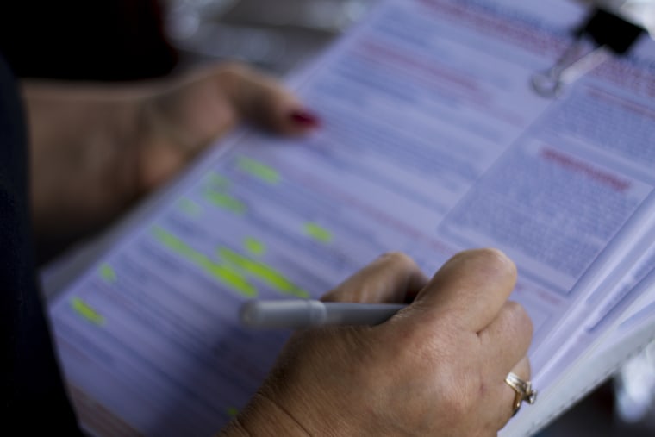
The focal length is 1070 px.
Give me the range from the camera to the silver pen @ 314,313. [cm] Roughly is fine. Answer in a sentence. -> Measured from the camera, the silver pen @ 314,313 is 40 cm away.
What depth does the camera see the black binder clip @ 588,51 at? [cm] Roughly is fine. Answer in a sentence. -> Measured from the camera, the black binder clip @ 588,51 is 54 cm away.
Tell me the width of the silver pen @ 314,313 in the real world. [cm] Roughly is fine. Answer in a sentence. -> A grasp on the silver pen @ 314,313 requires a jaw opening of about 1 cm.
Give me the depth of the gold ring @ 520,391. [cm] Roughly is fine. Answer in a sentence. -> The gold ring @ 520,391 has a depth from the camera of 42 cm.
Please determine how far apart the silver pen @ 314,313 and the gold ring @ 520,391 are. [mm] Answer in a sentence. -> The distance from the silver pen @ 314,313 to the gold ring @ 520,391 is 91 mm.
